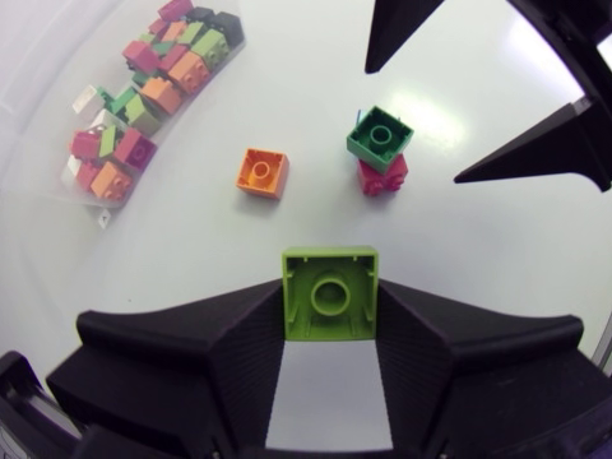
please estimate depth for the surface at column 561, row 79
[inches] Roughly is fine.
roughly 8 inches

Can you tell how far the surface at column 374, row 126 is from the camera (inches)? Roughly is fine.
roughly 7 inches

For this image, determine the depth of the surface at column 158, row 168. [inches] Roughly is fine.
roughly 10 inches

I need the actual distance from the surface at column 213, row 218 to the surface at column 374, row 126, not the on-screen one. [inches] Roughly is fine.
roughly 6 inches

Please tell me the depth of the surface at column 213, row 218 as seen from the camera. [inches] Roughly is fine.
roughly 9 inches

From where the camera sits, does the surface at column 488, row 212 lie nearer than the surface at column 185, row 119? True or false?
true

